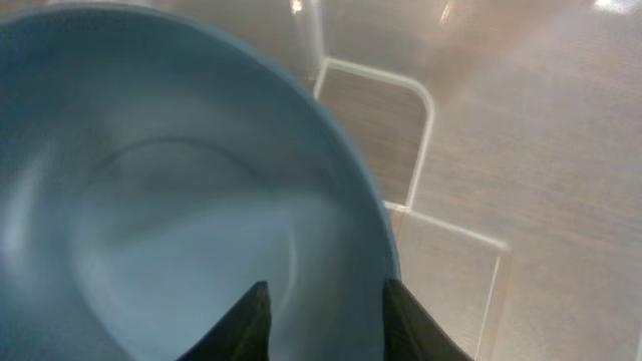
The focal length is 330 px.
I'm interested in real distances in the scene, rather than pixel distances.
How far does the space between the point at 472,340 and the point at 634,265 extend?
103 mm

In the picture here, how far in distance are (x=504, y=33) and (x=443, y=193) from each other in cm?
10.7

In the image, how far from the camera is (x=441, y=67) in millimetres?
198

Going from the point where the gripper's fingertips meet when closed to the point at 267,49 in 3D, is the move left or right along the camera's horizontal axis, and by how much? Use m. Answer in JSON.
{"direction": "left", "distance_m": 0.031}

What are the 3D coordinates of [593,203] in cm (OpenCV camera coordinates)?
(16.2, 1.4, 18.9)

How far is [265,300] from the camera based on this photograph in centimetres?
8.7

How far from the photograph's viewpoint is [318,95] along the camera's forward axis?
191mm

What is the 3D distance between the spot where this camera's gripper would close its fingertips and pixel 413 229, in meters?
0.109

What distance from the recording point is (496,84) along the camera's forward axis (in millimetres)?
197

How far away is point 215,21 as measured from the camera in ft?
0.658

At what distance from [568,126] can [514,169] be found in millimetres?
43

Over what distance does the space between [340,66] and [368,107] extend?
0.031 meters

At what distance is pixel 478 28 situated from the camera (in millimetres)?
200

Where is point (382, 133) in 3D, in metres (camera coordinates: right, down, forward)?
(0.038, -0.027, 0.191)

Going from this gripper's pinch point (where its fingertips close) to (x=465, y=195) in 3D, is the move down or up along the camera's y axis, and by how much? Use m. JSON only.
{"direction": "up", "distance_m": 0.026}

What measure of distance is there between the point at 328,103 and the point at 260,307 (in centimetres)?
13.4

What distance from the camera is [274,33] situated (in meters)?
0.199

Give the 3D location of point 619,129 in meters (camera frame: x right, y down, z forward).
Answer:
(0.181, -0.030, 0.194)

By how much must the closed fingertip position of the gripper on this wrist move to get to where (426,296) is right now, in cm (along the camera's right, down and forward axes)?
(6.2, 3.2, 9.0)

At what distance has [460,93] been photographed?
0.196 meters

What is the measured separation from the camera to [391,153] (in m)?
0.190
